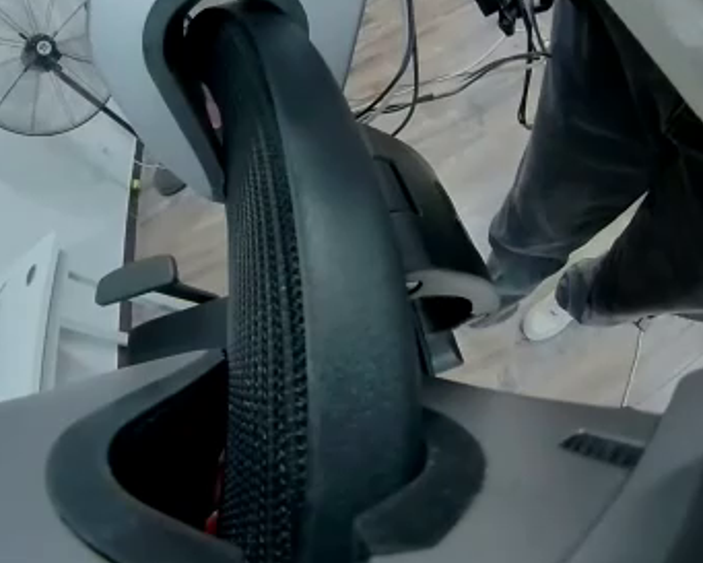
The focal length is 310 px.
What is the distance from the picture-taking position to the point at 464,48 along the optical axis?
142.0 cm

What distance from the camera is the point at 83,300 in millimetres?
1307

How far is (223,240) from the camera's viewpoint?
1609mm

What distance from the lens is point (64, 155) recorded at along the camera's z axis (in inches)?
50.51

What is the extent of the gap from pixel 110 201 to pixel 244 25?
7.354 ft

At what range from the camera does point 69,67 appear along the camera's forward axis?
923 mm

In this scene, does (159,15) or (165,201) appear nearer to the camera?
(159,15)

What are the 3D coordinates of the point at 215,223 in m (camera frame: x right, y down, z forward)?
(-0.772, -0.313, 1.651)

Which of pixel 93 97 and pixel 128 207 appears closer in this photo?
pixel 93 97

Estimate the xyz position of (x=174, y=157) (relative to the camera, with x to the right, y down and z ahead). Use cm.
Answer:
(-8.1, -5.6, 12.0)

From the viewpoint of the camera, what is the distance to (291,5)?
3.66 inches

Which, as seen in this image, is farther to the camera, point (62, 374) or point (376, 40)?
point (376, 40)

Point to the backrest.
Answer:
(299, 339)

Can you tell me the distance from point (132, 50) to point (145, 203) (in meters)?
2.319

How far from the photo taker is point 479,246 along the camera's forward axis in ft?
4.091

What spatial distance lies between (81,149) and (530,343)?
2623 mm

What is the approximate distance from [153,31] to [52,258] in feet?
3.214

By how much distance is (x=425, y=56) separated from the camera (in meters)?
1.485
